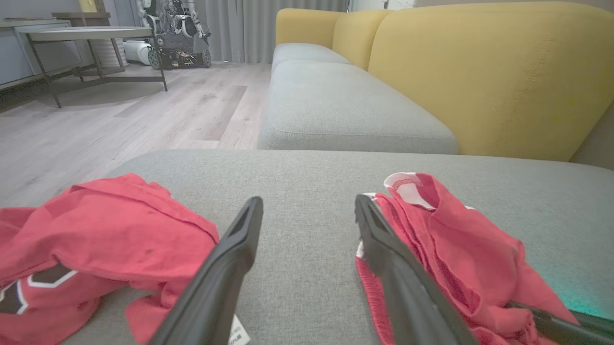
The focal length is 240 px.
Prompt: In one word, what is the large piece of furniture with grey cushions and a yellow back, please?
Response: Sofa

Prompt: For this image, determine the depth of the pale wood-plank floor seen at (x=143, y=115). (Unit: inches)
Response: 57.5

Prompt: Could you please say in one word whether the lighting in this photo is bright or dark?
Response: Bright

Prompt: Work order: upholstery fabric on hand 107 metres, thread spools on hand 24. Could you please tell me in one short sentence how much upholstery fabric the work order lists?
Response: The work order lists 107 metres of upholstery fabric.

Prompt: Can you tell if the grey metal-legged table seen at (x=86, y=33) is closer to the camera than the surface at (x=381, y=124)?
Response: Nope.

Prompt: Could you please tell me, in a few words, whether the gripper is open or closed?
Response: It is open.

